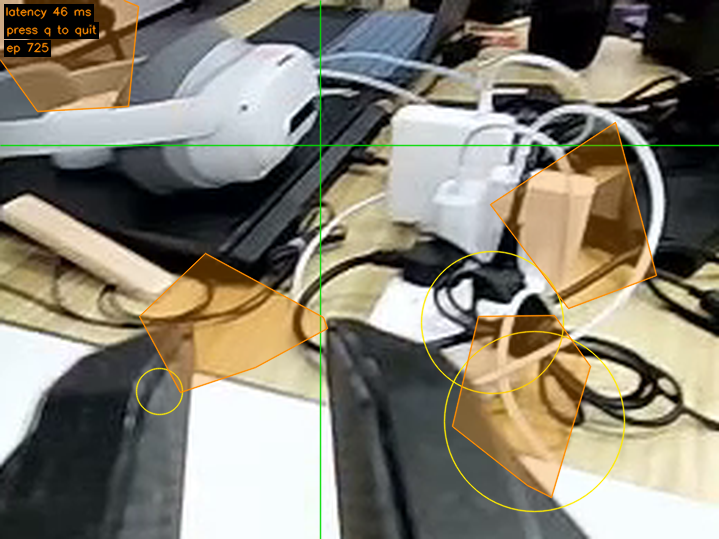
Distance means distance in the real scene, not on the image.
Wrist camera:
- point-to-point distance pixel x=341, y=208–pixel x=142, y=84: 18 cm
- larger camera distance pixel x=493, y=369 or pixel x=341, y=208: Pixel x=341, y=208
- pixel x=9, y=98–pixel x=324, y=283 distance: 32 cm
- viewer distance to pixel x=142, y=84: 58 cm
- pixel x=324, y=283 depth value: 54 cm
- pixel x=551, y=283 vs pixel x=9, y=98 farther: Pixel x=9, y=98
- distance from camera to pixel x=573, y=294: 57 cm
